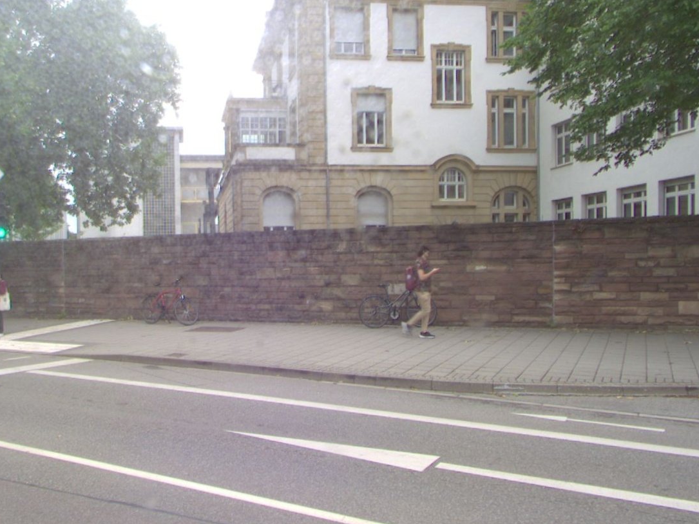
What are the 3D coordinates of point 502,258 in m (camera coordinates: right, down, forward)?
(3.30, -0.08, 14.68)

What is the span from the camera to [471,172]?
32827 millimetres

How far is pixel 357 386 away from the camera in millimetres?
8987

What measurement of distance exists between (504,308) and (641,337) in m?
2.68

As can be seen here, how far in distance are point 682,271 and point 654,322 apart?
3.62 feet

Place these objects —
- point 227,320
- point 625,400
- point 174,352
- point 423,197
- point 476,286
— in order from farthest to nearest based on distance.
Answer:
point 423,197
point 227,320
point 476,286
point 174,352
point 625,400

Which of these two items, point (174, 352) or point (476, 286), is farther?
point (476, 286)

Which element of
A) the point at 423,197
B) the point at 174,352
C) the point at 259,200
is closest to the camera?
the point at 174,352

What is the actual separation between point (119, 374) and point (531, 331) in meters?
8.81

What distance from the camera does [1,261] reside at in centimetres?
1819

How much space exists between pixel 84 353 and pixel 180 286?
531 centimetres

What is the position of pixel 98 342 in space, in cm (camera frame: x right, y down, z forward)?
(-541, 167, 1300)

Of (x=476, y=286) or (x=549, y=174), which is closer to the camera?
(x=476, y=286)

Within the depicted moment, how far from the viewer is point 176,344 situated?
12.2 m

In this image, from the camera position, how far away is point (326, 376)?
9.39 m

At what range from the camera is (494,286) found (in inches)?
581

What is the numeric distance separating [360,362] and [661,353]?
4.98 metres

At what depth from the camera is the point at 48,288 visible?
58.2 ft

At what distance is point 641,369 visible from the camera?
9938mm

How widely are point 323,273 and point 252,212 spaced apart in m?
15.2

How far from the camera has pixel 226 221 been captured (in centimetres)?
3807

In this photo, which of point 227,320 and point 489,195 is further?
point 489,195

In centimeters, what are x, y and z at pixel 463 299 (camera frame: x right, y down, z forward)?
(251, 81, 1488)
